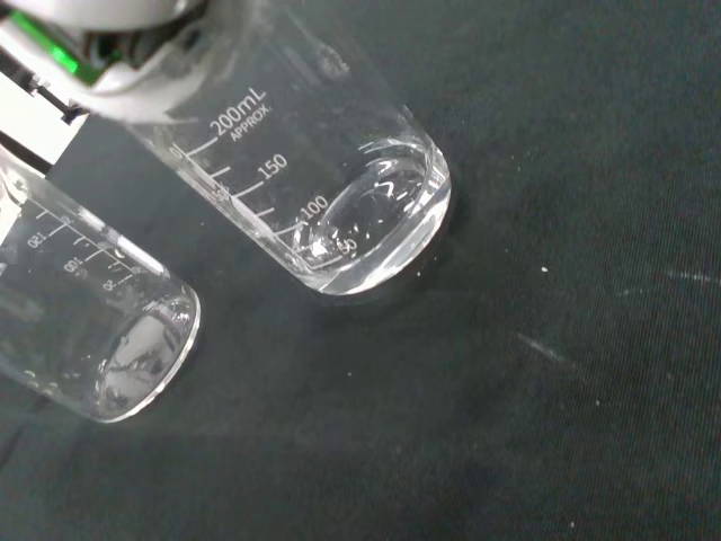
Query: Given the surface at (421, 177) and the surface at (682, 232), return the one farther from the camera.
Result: the surface at (421, 177)
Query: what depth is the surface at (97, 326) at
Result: roughly 241 mm
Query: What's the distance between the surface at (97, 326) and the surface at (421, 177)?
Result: roughly 125 mm
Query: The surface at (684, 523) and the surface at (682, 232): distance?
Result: roughly 67 mm
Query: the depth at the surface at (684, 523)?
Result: roughly 123 mm
